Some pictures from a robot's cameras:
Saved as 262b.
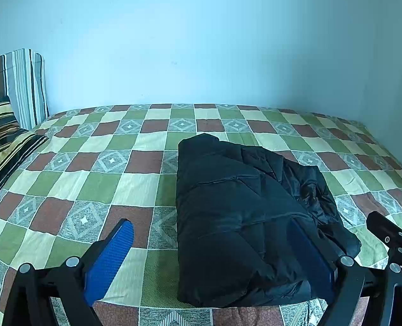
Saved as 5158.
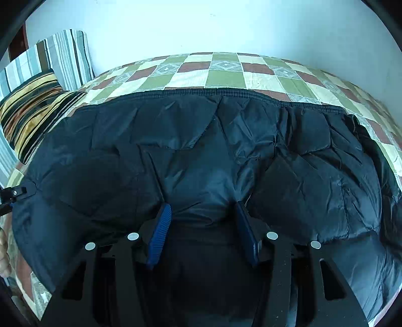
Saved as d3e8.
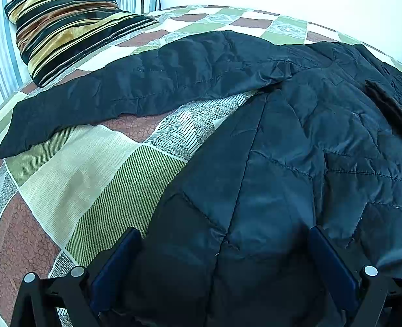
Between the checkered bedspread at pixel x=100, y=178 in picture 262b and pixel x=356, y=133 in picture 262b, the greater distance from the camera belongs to pixel x=356, y=133 in picture 262b.
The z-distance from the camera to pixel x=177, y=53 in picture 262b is 757 mm.
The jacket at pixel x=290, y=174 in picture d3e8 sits 105 mm from the camera.
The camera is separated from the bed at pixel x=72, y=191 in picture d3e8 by 135 mm.
